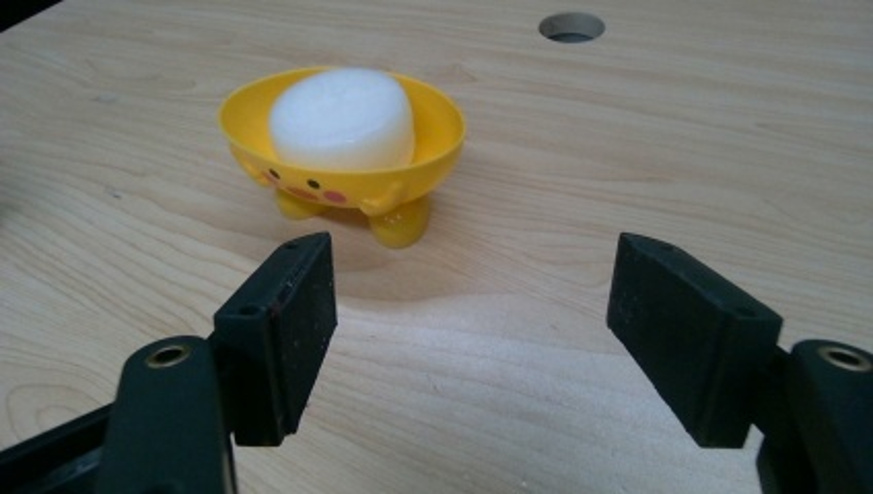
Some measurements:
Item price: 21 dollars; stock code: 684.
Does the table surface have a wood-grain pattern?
Yes, the table surface has a wood-grain pattern.
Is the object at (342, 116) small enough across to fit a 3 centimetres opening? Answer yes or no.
No.
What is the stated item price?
21 dollars.
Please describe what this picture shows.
A yellow dish with short legs and a painted face holds a smooth white rounded object on a light wood-grain table, with two dark gripper jaws in the foreground.
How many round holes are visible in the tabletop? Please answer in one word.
One.
